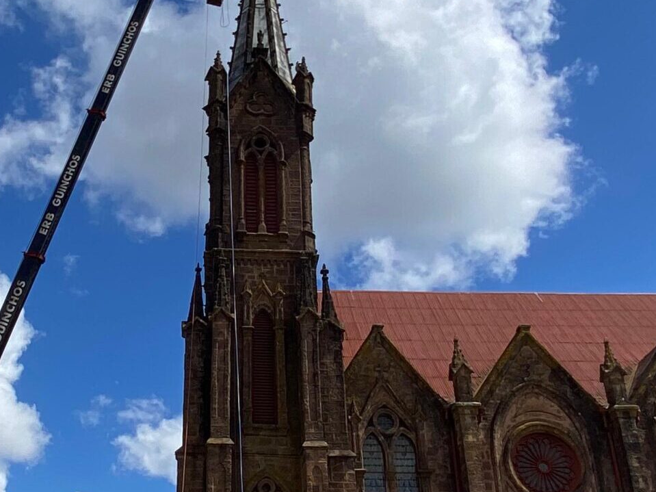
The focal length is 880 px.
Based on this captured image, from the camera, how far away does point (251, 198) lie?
103ft

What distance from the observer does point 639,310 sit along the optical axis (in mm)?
37711

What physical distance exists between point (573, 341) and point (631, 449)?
263 inches

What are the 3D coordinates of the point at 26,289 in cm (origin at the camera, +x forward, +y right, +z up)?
(2734, -964, -136)

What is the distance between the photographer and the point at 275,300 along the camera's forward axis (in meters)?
29.1

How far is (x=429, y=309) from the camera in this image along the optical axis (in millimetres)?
36008

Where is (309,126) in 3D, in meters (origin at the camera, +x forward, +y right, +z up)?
(33.02, -0.77, 4.33)

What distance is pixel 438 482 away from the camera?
27.9 metres

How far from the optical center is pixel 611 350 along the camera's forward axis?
32.0m

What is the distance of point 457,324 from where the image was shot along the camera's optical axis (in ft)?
116

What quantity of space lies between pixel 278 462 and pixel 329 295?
5.76 m

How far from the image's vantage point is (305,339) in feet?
90.3

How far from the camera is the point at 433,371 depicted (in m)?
31.8

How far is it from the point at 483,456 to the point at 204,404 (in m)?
8.95

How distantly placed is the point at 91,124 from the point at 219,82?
5.06 meters

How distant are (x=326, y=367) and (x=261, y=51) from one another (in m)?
13.1

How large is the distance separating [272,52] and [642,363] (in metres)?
18.0

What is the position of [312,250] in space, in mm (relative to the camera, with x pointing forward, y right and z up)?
(30193, -603, -177)
